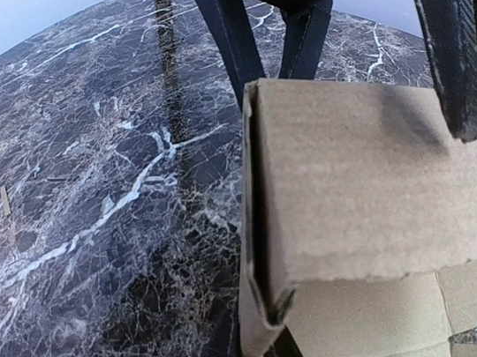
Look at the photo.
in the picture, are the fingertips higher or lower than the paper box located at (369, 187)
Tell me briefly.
The fingertips are lower in the picture.
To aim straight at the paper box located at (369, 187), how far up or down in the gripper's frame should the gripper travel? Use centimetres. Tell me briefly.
Moving 6.2 centimetres up aligns it.
